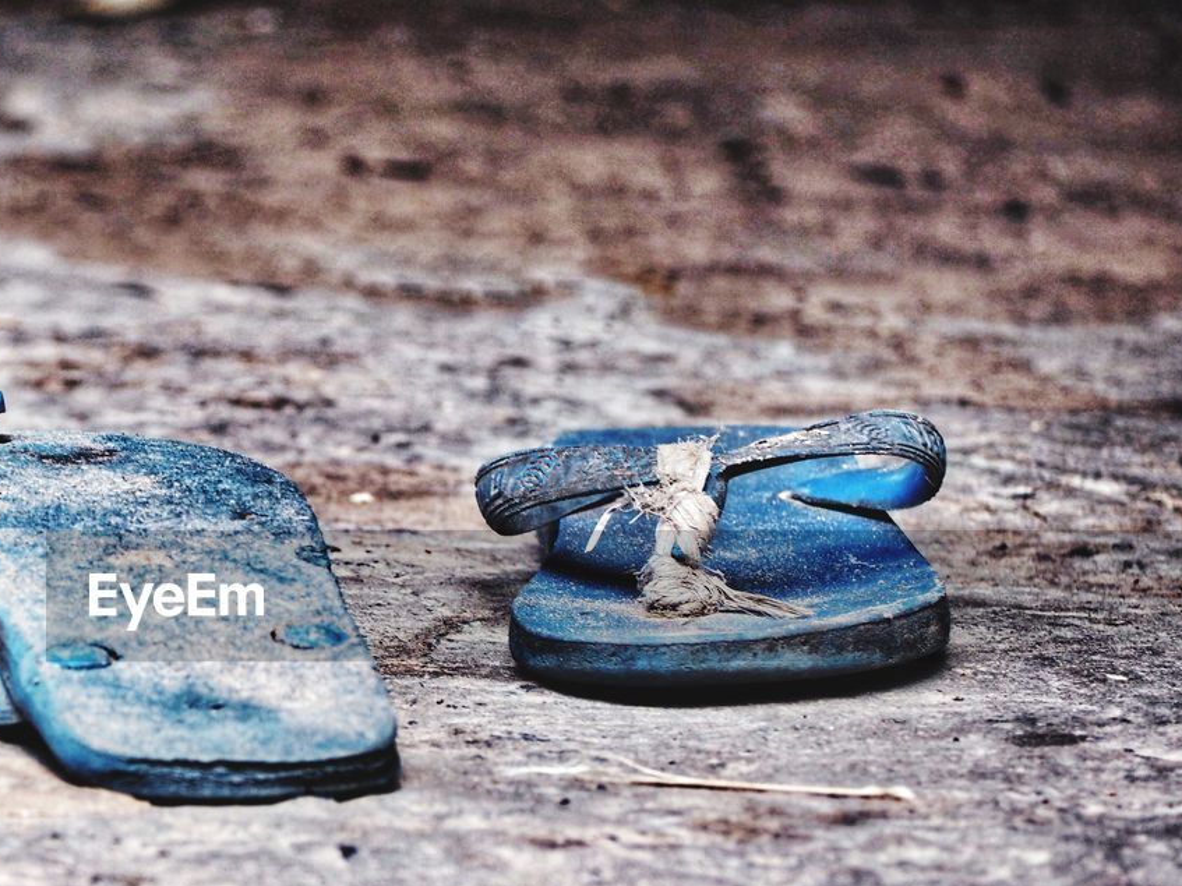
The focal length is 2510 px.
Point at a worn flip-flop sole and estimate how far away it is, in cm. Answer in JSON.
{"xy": [155, 670], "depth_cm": 52.3}
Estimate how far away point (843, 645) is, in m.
0.573
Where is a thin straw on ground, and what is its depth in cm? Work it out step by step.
Pixel: (729, 784)
Edge pixels: (504, 770), (914, 796)
Span in the image = sqrt((914 - 504)^2 + (796 - 770)^2) = 411 px
Physical span ≈ 8.7 cm
Depth = focal length * physical span / span in the image = 2510 * 8.7 / 411 = 53.1 cm
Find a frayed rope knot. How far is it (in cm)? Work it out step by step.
Pixel: (685, 540)
Edge pixels: (656, 449), (711, 611)
Span in the image = sqrt((711 - 656)^2 + (611 - 449)^2) = 171 px
Physical span ≈ 4.1 cm
Depth = focal length * physical span / span in the image = 2510 * 4.1 / 171 = 60.2 cm
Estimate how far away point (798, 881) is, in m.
0.485
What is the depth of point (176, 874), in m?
0.485
